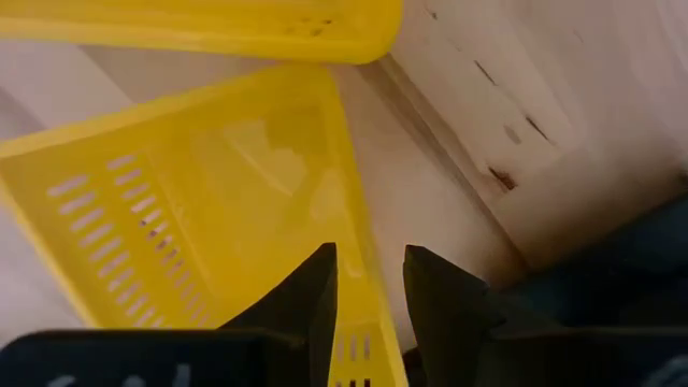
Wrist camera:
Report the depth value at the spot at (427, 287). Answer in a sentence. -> The estimated depth of the spot at (427, 287) from the camera is 3.2 inches.
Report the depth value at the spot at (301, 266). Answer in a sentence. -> The estimated depth of the spot at (301, 266) from the camera is 3.4 inches.
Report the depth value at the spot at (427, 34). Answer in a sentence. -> The estimated depth of the spot at (427, 34) from the camera is 5.2 inches.
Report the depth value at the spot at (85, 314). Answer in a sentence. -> The estimated depth of the spot at (85, 314) from the camera is 4.7 inches.
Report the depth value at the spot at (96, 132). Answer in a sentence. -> The estimated depth of the spot at (96, 132) from the camera is 4.2 inches.
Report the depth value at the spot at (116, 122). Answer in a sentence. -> The estimated depth of the spot at (116, 122) from the camera is 4.2 inches.
